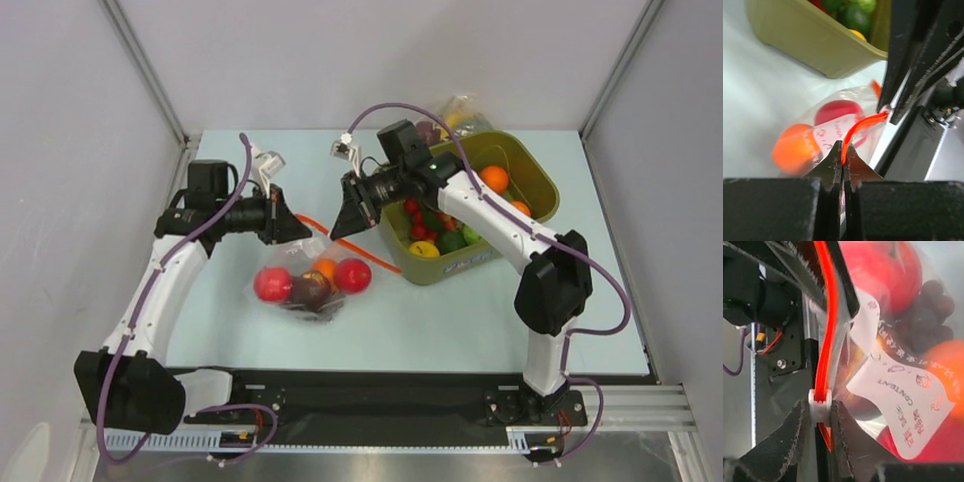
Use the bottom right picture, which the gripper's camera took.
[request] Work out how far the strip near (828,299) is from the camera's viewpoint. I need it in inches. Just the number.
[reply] 6.6
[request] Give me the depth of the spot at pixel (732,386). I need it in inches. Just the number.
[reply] 22.6
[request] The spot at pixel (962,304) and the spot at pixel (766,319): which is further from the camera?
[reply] spot at pixel (766,319)
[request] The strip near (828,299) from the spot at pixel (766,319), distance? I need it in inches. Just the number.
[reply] 13.6
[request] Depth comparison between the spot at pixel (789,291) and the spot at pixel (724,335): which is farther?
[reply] spot at pixel (724,335)
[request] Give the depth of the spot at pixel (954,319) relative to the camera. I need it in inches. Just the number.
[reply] 15.1
